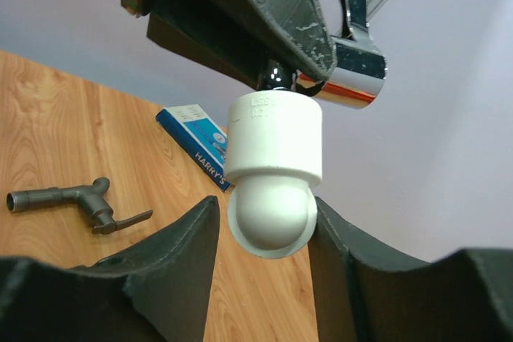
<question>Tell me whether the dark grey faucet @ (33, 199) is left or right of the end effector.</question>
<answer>Left.</answer>
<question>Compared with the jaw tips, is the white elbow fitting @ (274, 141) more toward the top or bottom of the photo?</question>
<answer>Top.</answer>
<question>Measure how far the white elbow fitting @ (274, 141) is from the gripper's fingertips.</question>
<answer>Around 5.3 cm.</answer>
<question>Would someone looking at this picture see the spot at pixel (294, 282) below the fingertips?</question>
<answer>Yes.</answer>
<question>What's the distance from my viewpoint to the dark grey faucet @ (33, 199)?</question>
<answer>Around 30.7 cm.</answer>
